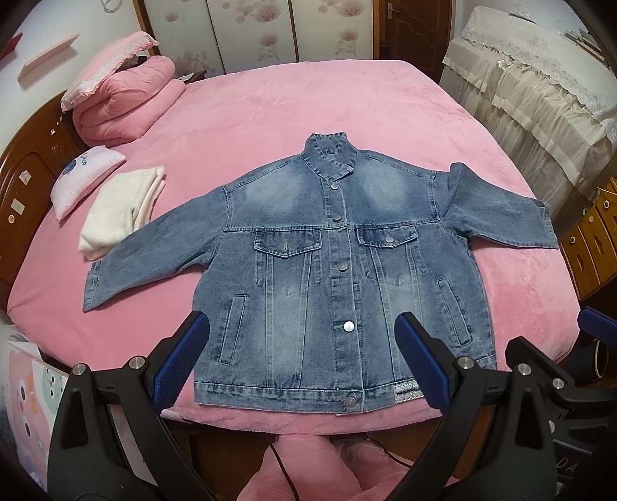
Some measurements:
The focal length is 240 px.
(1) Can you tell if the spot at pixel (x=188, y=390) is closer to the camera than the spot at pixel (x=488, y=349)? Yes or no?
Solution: No
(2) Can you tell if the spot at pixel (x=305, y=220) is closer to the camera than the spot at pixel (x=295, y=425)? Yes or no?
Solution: No
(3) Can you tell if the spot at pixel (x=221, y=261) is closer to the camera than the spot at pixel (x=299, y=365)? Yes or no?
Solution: No
